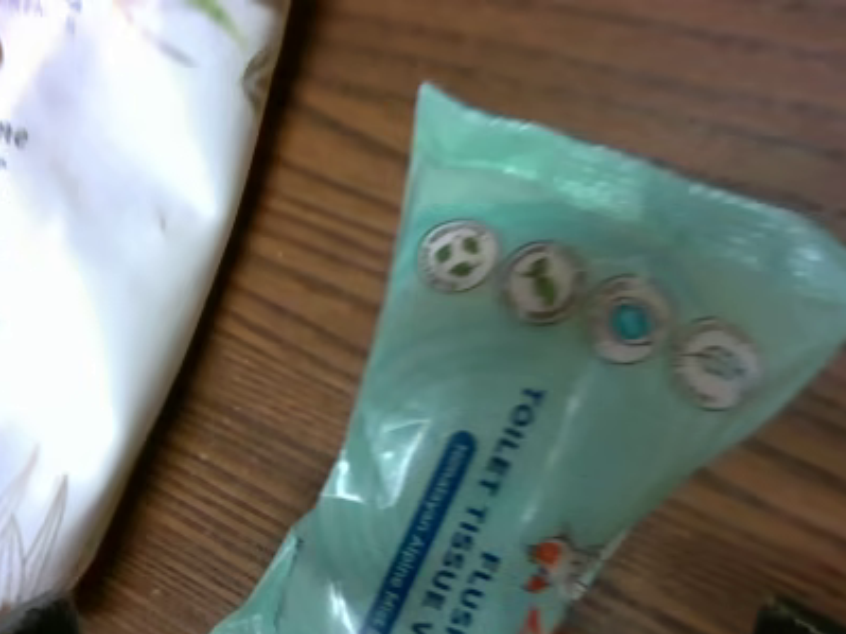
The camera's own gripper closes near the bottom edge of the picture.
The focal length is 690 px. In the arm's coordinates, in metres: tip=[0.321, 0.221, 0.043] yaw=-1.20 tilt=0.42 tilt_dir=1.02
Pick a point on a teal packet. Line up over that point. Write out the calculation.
Teal packet: pixel (622, 306)
Going straight down, the gripper lands at: (438, 584)
Offset right in the picture: about 0.027 m
Offset up in the picture: about 0.045 m
Picture right, in the arm's axes = (cos(yaw), sin(yaw)) = (cos(-1.20), sin(-1.20)) = (0.362, -0.932)
Picture up, in the arm's axes = (-sin(yaw), cos(yaw)) = (0.932, 0.362)
Move = offset right * picture right + offset up * picture up = 0.027 * (0.362, -0.932) + 0.045 * (0.932, 0.362) = (0.052, -0.009) m
Goal = tip + move = (0.321, 0.221) + (0.052, -0.009) = (0.373, 0.212) m
Distance to move = sqrt(0.052^2 + (-0.009)^2) = 0.053 m
Lined up before the move (within 0.02 m)? 0.053 >= 0.02, so no
